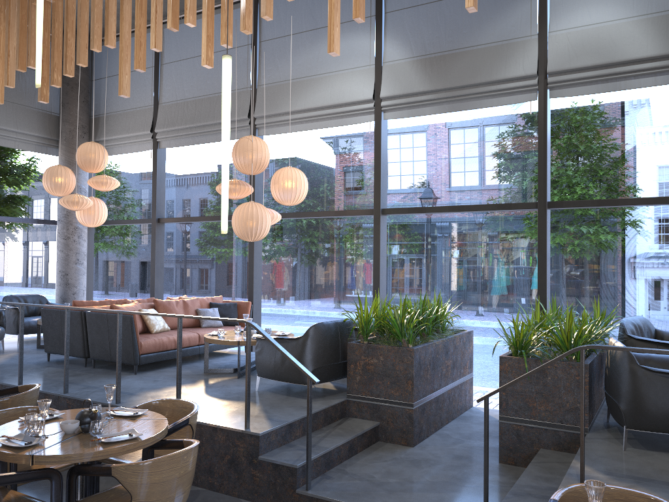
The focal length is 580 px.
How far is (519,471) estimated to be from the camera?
4.70 meters

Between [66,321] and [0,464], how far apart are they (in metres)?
2.28

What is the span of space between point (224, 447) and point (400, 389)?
1.69m

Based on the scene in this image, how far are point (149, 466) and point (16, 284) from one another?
145ft

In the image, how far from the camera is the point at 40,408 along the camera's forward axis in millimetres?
3559

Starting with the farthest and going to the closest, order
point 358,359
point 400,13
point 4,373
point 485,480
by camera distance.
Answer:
point 400,13 > point 4,373 > point 358,359 > point 485,480

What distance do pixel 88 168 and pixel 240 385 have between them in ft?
15.3

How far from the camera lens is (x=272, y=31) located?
336 inches

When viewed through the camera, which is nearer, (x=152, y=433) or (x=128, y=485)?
(x=128, y=485)

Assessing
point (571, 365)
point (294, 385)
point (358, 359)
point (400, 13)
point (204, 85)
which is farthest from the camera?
point (204, 85)

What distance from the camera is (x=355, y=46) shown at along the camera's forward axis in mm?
7806

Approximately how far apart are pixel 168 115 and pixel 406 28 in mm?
4256

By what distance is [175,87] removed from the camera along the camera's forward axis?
950cm

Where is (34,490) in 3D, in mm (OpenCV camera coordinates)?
(-2411, 1923, 4653)

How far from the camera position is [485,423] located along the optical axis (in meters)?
3.65

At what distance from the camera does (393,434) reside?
17.7 ft

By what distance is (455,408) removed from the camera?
629cm

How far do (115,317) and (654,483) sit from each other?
5581 millimetres

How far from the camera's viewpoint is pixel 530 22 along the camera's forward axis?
262 inches

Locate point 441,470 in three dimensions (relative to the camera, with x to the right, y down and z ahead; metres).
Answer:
(0.87, 1.78, 4.71)

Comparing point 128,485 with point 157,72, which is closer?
point 128,485

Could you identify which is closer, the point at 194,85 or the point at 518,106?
the point at 518,106

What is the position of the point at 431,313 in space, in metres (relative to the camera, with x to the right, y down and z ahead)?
(1.00, 0.64, 5.96)
